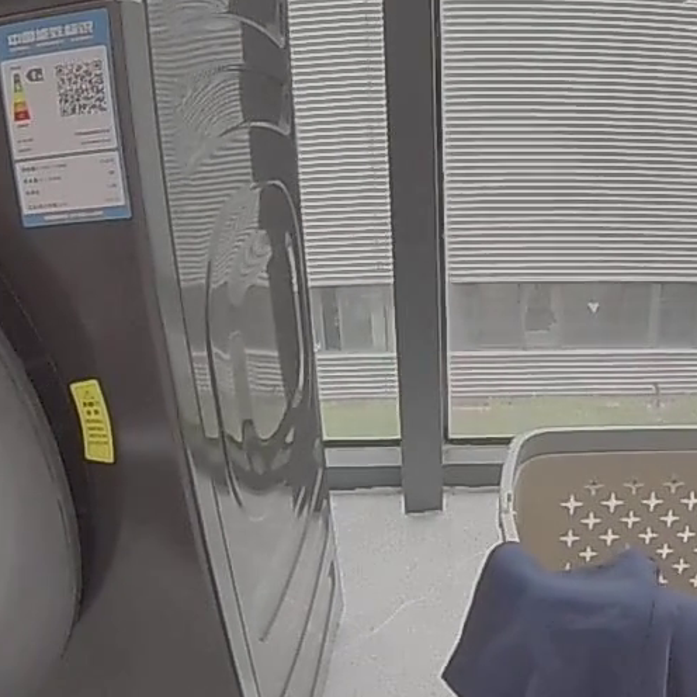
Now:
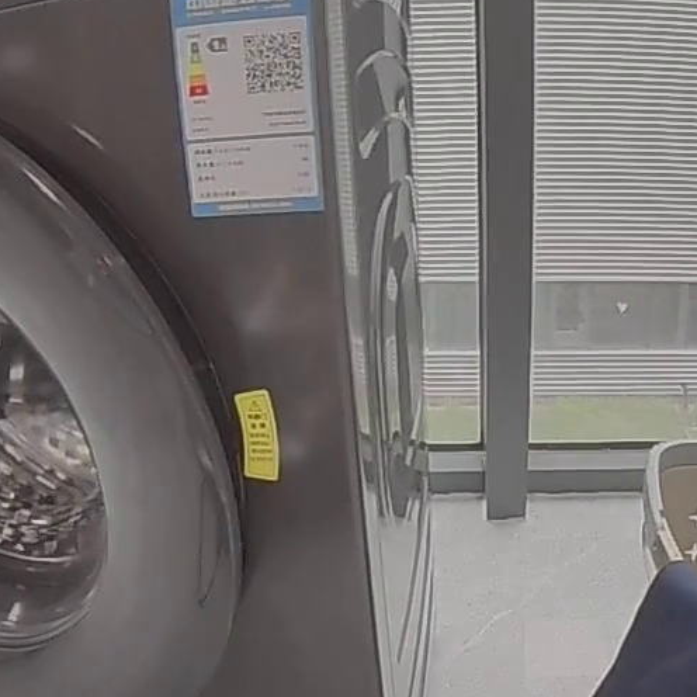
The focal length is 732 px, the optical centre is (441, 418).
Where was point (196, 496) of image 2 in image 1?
[38, 481]
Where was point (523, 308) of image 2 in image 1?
[437, 308]
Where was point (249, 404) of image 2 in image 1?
[82, 393]
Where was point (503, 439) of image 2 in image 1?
[418, 434]
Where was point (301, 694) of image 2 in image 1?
[162, 666]
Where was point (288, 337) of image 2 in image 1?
[118, 335]
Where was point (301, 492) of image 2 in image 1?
[135, 477]
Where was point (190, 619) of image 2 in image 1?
[43, 589]
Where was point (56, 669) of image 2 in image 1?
out of view
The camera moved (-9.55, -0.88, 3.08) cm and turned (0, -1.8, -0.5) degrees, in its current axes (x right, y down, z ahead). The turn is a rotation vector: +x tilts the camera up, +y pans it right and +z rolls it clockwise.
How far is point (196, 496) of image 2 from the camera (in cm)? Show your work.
In image 1: (38, 481)
Lens distortion: too large to triangulate
Estimated depth ≈ 36.7 cm
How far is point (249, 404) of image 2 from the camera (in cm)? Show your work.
In image 1: (82, 393)
Lens distortion: too large to triangulate
Estimated depth ≈ 38.5 cm
